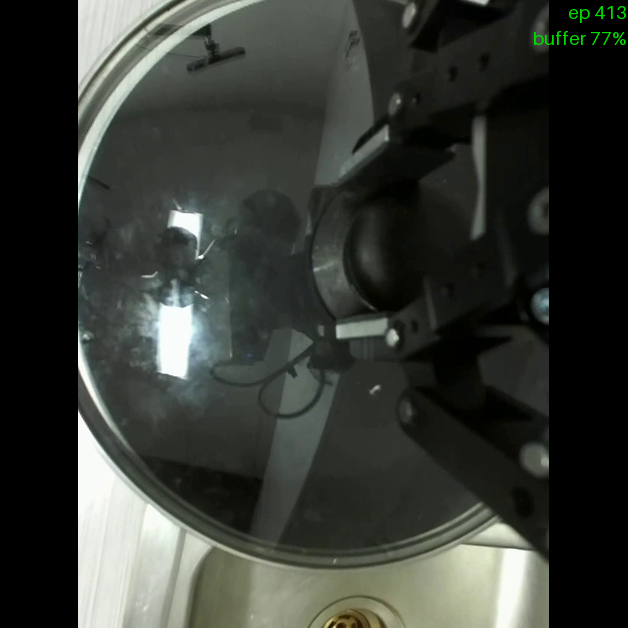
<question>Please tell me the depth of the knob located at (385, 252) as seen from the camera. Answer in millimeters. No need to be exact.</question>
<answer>162 mm</answer>
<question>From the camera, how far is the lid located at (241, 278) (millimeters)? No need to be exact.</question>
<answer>201 mm</answer>
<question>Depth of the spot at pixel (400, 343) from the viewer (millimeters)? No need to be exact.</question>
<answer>123 mm</answer>
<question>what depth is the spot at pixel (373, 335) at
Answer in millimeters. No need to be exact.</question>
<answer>142 mm</answer>
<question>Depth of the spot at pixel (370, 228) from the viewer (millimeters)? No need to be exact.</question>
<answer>164 mm</answer>
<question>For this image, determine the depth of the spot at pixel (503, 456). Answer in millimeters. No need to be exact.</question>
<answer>86 mm</answer>
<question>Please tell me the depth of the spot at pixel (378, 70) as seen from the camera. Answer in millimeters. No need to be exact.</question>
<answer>212 mm</answer>
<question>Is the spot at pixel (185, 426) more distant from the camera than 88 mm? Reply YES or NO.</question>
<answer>YES</answer>
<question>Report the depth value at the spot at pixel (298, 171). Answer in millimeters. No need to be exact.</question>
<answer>210 mm</answer>
